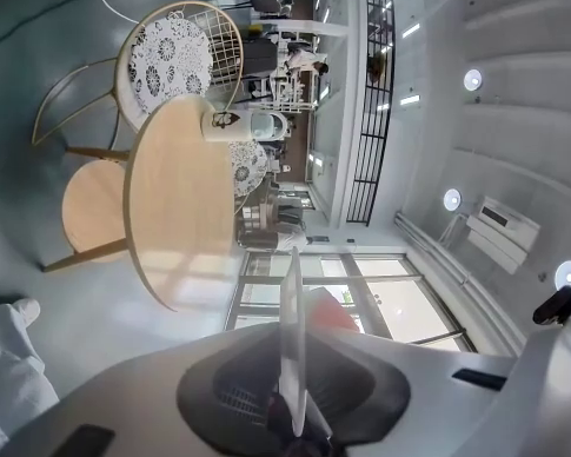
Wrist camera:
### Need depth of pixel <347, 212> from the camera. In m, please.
4.94 metres

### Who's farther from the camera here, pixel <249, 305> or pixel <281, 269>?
Pixel <281, 269>

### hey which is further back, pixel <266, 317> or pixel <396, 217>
Pixel <396, 217>

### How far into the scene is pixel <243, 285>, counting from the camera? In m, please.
3.30 metres

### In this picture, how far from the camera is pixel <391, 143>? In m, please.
4.12 metres

